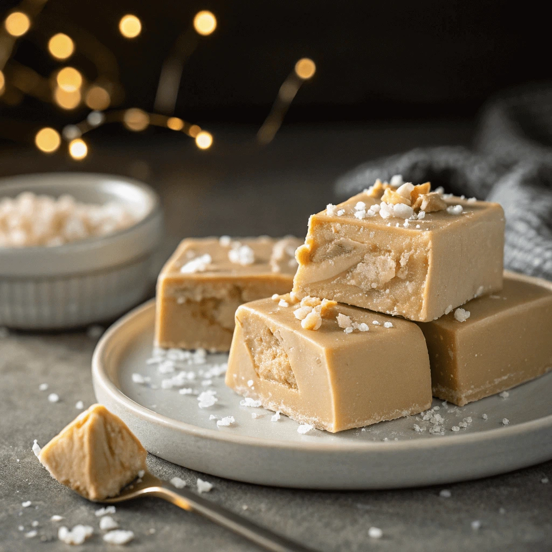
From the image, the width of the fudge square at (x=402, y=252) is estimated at 3.0 centimeters.
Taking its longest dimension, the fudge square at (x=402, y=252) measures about 4.8 centimeters.
